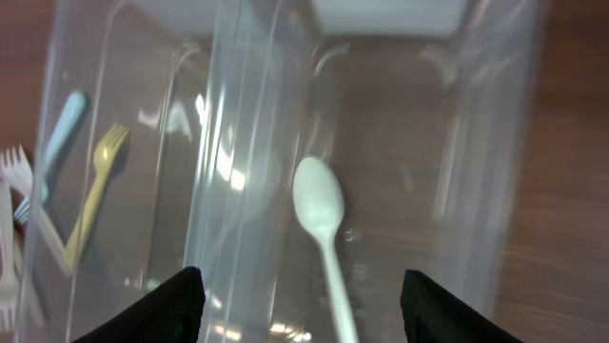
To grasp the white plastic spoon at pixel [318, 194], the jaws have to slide right.
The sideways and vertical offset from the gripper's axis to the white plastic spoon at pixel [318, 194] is 1 centimetre right and 3 centimetres down.
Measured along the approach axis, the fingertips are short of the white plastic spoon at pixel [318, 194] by 12 centimetres.
